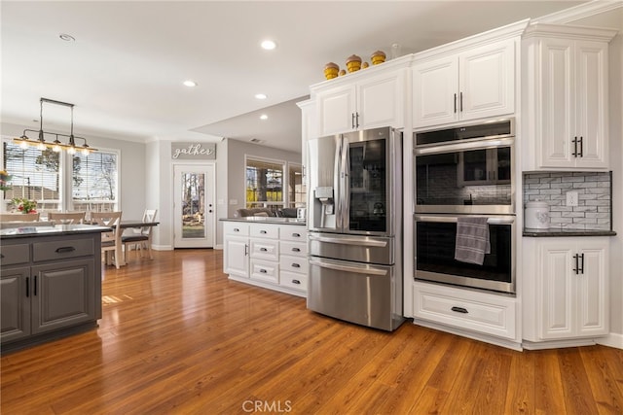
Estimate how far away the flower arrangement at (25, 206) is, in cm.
431.8
